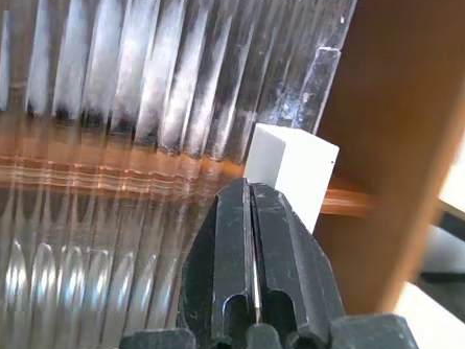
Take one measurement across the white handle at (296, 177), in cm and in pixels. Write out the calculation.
Actual span: about 2.4 cm
Edges: (246, 161), (327, 187)
Span in pixels = sqrt((327 - 246)^2 + (187 - 161)^2) = 85 px
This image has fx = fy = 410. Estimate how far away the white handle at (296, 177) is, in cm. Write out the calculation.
Depth = focal length * actual span / span in pixels = 410 * 2.4 / 85 = 11.6 cm
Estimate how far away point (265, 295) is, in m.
0.069
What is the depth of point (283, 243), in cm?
7.8
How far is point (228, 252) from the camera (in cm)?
7.8
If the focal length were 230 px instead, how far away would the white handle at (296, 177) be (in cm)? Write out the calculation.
Depth = focal length * actual span / span in pixels = 230 * 2.4 / 85 = 6.5 cm
